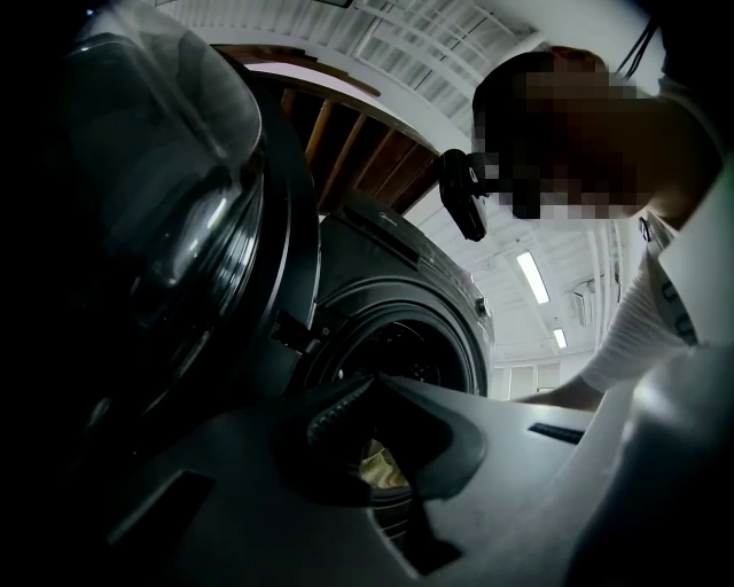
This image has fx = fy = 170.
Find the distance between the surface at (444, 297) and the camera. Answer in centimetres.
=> 34.9 cm
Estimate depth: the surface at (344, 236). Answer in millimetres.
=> 276 mm
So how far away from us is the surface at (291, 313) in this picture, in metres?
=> 0.146 m
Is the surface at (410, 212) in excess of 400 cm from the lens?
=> No
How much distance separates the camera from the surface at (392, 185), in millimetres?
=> 1748 mm
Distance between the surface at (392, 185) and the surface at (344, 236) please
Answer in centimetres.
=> 185.8 cm
